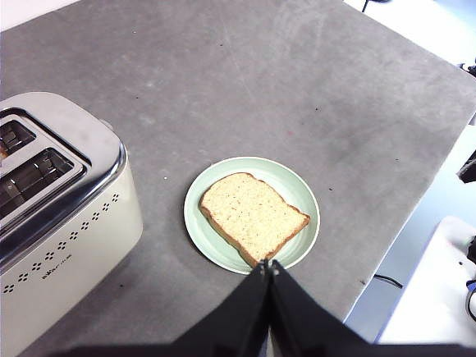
the bread depth value (cm) ... 54.7
the toaster depth value (cm) ... 33.8
the mint-green plate depth value (cm) ... 60.9
the bread near (250, 215)–the mint-green plate near (280, 176) distance (cm) ... 9.8
the bread est. width (cm) ... 14.1
